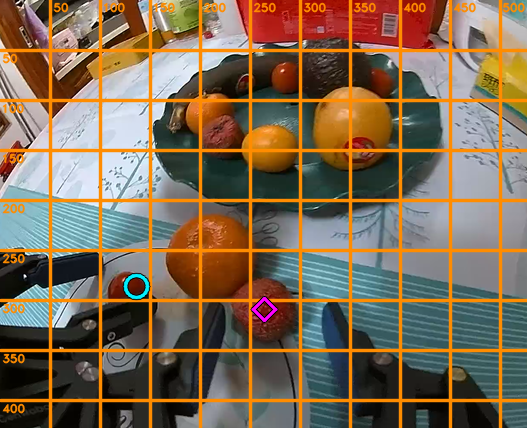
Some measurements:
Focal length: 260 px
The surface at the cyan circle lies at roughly 0.13 m from the camera.
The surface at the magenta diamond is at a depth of 0.11 m.
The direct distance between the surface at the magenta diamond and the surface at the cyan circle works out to 0.08 m.
